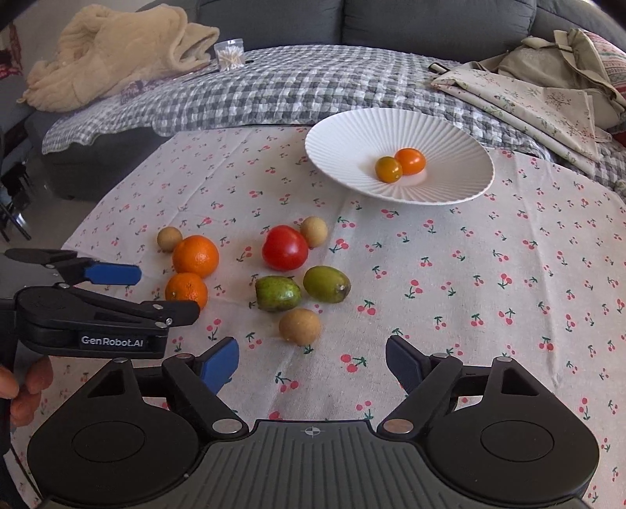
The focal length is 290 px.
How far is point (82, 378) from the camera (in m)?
0.197
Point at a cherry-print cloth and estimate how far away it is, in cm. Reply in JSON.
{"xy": [520, 271], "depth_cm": 22.3}
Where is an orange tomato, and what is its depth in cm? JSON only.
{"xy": [411, 159], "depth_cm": 29.6}
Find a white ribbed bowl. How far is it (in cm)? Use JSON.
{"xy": [346, 143], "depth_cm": 33.5}
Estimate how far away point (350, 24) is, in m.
0.661
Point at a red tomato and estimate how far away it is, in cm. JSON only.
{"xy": [285, 248], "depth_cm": 23.5}
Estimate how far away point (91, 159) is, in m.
0.689
